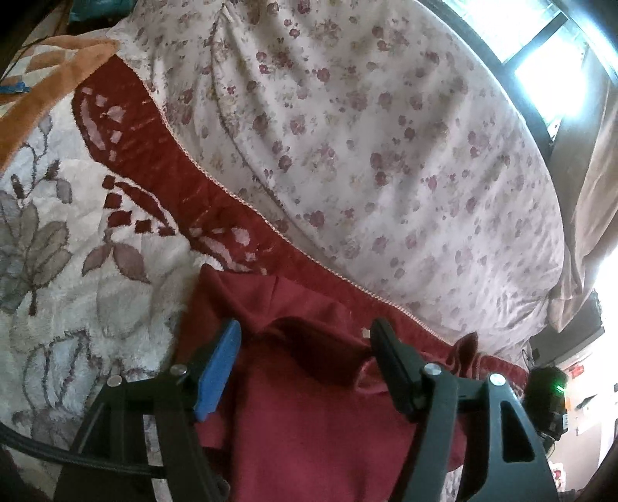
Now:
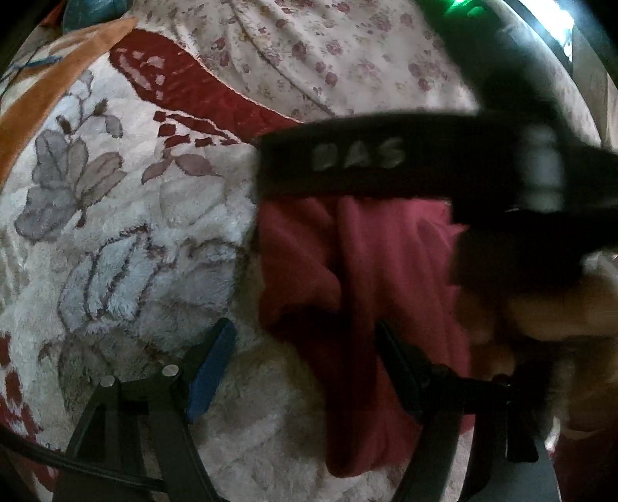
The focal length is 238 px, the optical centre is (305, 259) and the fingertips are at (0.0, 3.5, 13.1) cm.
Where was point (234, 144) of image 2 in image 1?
[170, 235]
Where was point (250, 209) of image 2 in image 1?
[168, 340]
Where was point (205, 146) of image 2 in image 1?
[143, 234]
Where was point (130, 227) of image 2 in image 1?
[73, 329]
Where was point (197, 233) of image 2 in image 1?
[125, 358]
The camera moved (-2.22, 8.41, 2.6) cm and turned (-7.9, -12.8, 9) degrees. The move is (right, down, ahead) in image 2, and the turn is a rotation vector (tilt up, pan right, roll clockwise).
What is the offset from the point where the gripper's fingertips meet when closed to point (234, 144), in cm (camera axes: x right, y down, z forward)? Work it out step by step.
Match in image 1: (170, 235)
Lens distortion: too large to triangulate
Depth by eye ≈ 23.1 cm
Right of the camera ≈ -7.8 cm
Down from the camera ≈ -12.6 cm
From the fingertips = (right, down, depth) - fingertips = (-7.8, -12.6, 23.1) - (0.0, 3.5, 13.1) = (-7.8, -16.1, 10.0) cm
Is that point where the fingertips would close? no
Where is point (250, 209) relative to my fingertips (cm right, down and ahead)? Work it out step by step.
Match in image 1: (168, 340)
Lens distortion: too large to triangulate
Depth by eye ≈ 15.2 cm
Right of the camera = (x - centre x) · depth / focal length = (250 - 305) · 15.2 / 238 = -3.5 cm
Down from the camera = (y - centre y) · depth / focal length = (209 - 259) · 15.2 / 238 = -3.2 cm
From the fingertips = (right, down, depth) - fingertips = (-3.5, -3.2, 15.2) - (0.0, 3.5, 13.1) = (-3.5, -6.7, 2.1) cm
Is that point where the fingertips would close? no
